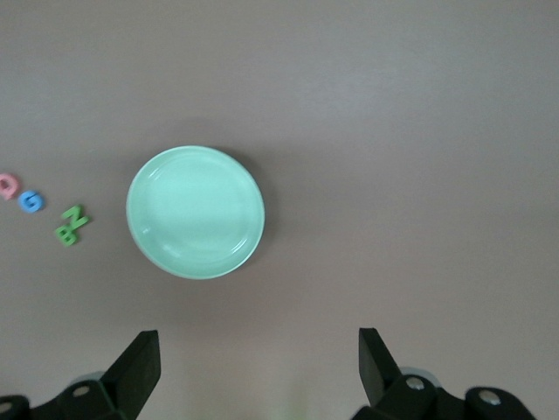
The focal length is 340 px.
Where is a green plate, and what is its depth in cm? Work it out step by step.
Location: (195, 205)
Endpoints: (127, 212), (264, 212)
Size in the image = 264 - 127 = 137 px
Real size ≈ 19.9 cm
Distance from the camera = focal length * real size / size in the image = 340 * 19.9 / 137 = 49.4 cm
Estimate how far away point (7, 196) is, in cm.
51.1
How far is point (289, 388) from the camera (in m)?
0.594
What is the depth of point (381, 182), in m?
0.492
